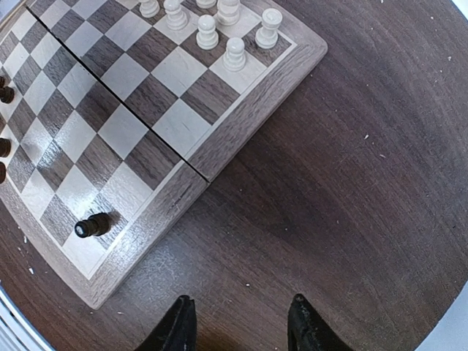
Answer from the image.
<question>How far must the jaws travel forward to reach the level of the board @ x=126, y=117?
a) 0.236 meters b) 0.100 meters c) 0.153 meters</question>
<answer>b</answer>
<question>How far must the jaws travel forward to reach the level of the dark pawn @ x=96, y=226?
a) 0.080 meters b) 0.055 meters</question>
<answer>b</answer>
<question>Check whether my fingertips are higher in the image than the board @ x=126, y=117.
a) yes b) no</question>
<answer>b</answer>
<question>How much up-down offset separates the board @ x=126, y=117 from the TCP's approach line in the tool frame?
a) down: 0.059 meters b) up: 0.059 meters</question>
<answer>b</answer>
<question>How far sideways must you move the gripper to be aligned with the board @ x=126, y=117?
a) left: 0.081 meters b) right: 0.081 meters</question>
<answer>a</answer>
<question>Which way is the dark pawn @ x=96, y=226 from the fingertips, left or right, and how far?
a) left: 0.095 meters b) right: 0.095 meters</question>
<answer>a</answer>
